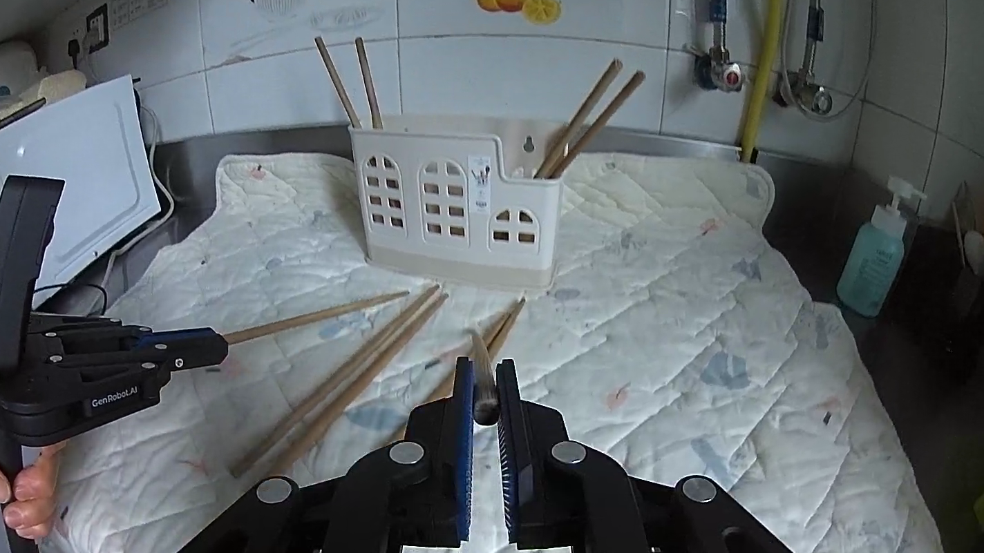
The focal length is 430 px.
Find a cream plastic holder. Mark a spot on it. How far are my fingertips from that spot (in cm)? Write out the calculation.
Where the fingertips would meet: pixel (482, 381), depth ≈ 12.9 cm
Cream plastic holder: pixel (455, 204), depth ≈ 36.3 cm
Forward = object depth - fingertip depth = 36.3 - 12.9 = 23.4 cm
Right of the fingertips ≈ -2.2 cm
Down from the fingertips ≈ -8.8 cm
Straight-line distance = √(forward² + right² + down²) = √(23.4² + (-2.2)² + (-8.8)²) = 25.1 cm
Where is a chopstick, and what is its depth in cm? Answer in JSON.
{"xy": [555, 157], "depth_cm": 32.9}
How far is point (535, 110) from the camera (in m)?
0.498
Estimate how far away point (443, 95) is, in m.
0.504
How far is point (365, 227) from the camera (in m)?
0.415
